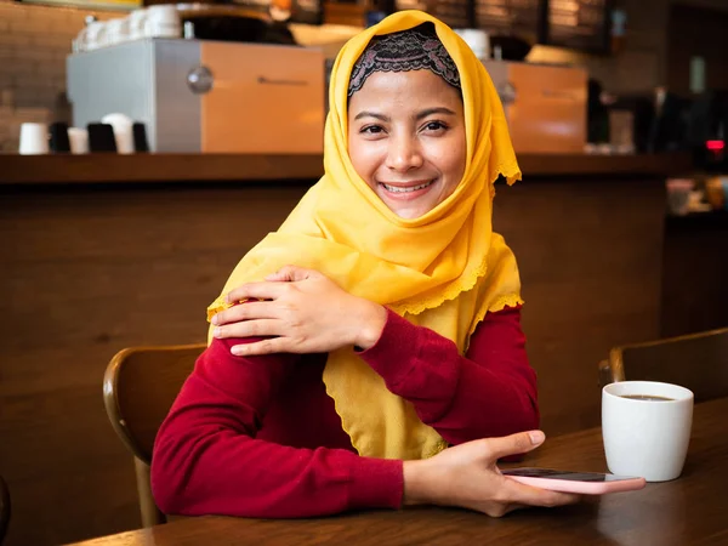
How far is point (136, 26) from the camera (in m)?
2.721
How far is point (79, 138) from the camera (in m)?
2.326
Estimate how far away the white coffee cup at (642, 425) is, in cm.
102.5
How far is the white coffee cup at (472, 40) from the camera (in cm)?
330.5
